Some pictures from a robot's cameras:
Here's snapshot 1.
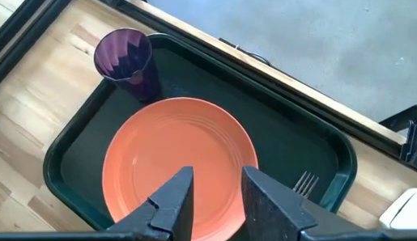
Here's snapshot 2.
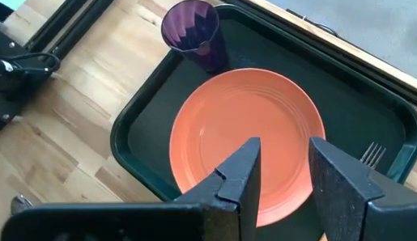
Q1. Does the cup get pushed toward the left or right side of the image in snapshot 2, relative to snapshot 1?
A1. right

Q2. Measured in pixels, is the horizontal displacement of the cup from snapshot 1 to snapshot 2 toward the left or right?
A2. right

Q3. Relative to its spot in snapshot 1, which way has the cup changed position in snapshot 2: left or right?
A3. right

